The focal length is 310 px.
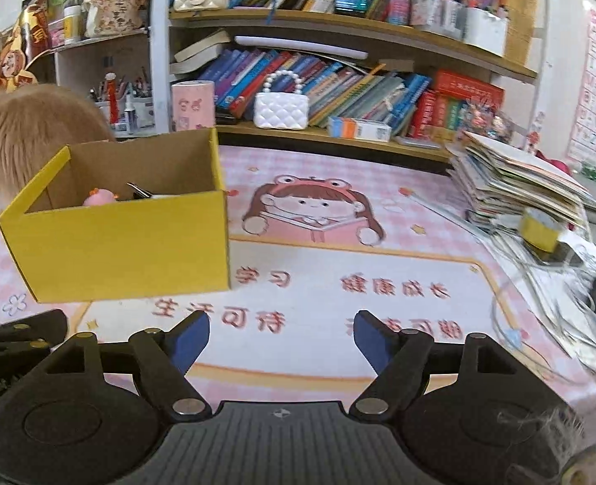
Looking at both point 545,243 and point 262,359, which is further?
point 545,243

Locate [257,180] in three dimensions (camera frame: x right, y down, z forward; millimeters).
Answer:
(-75, -116, 568)

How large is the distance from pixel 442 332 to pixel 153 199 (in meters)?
0.32

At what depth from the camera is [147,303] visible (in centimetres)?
30.3

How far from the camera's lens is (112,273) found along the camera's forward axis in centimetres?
27.7

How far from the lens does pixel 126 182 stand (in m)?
0.43

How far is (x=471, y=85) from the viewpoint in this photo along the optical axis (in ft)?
2.21

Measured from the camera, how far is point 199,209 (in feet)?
0.88

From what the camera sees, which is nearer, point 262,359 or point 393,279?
point 262,359

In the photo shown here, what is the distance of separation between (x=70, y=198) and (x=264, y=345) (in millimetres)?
370

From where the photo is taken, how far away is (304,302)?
333 mm

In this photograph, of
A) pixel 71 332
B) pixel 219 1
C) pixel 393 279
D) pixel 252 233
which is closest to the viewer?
pixel 71 332

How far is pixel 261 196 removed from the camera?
0.52m

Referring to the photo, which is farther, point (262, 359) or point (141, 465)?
point (262, 359)

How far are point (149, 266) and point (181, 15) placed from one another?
0.63 meters

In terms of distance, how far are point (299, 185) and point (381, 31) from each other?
1.478ft

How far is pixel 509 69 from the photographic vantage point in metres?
0.58

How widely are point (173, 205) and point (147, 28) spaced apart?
0.60 metres

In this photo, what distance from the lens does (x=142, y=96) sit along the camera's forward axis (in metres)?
0.81

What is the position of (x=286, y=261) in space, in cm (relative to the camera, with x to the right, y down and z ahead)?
(-1.4, 2.4, 38.8)

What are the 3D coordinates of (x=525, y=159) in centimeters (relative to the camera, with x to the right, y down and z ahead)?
(48.4, -17.3, 51.3)

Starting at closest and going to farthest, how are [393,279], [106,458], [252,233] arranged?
[106,458] < [393,279] < [252,233]

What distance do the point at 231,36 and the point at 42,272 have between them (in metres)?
0.70
